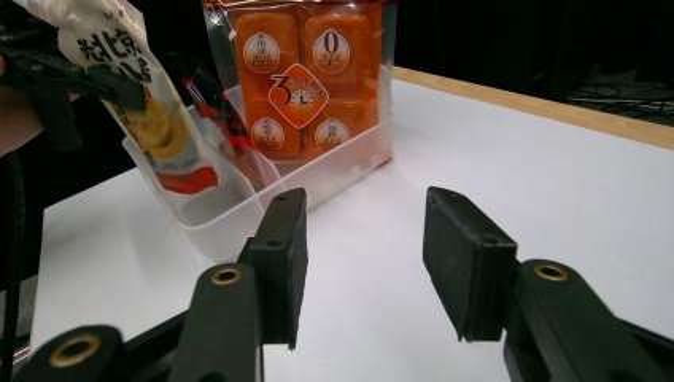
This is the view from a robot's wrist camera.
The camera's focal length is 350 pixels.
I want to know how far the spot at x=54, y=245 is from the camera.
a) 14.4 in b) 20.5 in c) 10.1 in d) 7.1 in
a
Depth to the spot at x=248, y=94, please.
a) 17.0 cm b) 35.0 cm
b
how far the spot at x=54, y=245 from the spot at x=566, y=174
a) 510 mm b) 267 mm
a
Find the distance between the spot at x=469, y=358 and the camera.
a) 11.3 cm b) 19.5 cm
b
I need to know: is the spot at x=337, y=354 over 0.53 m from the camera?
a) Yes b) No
b
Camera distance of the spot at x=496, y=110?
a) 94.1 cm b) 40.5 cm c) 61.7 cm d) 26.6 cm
b
